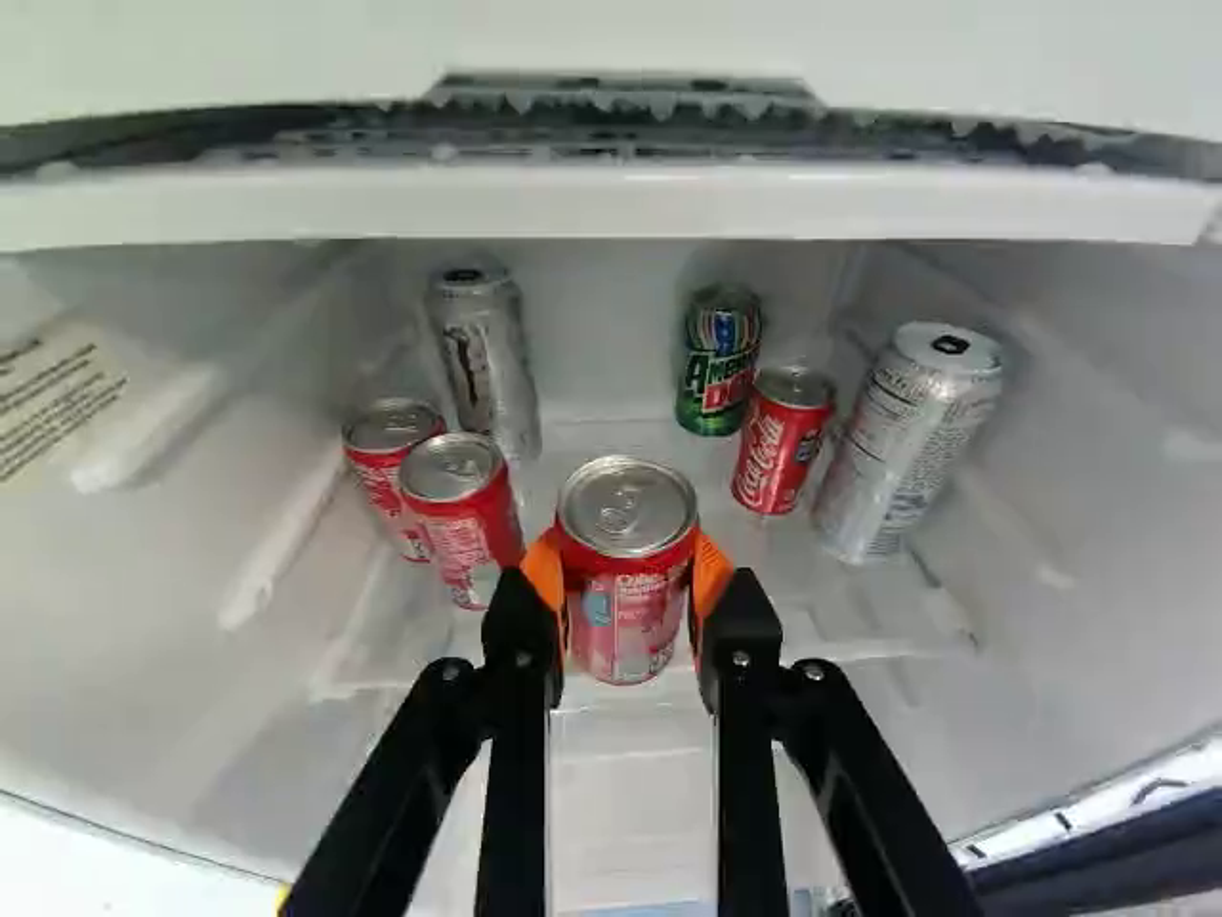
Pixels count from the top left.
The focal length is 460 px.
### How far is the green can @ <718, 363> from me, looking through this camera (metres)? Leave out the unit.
0.388

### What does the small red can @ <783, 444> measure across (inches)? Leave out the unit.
2.2

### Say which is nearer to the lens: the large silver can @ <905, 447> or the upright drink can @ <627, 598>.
upright drink can

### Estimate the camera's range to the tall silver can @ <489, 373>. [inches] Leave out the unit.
12.8

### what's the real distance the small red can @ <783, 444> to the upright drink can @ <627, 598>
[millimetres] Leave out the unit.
195

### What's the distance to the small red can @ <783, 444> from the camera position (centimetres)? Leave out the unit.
33.0

